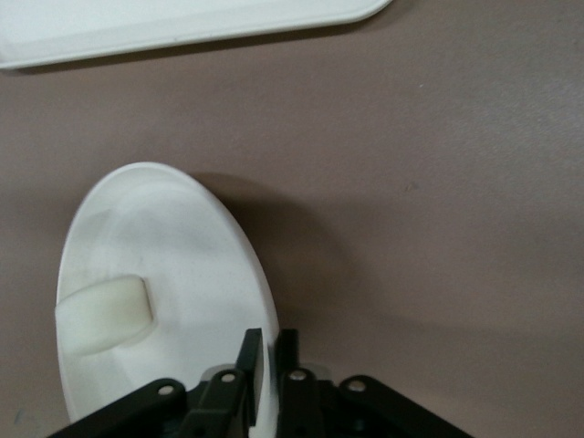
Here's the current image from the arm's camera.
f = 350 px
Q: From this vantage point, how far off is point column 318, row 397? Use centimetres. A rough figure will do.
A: 11
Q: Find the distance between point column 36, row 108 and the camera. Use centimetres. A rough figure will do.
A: 25
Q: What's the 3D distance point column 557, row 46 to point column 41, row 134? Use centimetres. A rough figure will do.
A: 32
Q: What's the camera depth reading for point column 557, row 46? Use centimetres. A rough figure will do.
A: 16
